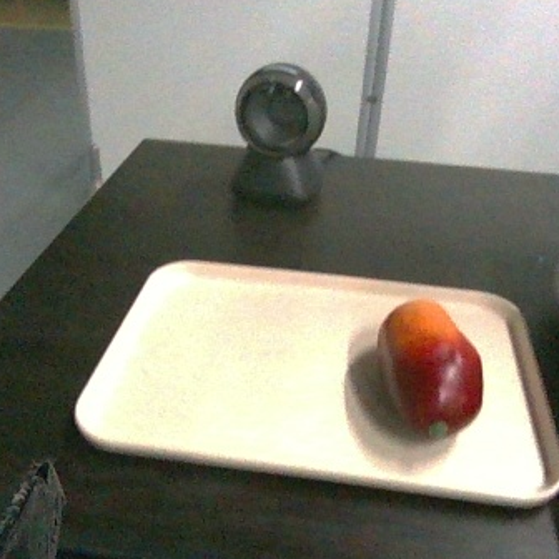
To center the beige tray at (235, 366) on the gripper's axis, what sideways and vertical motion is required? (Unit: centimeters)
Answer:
Left by 3cm, down by 19cm
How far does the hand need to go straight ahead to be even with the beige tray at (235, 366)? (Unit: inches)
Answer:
13in
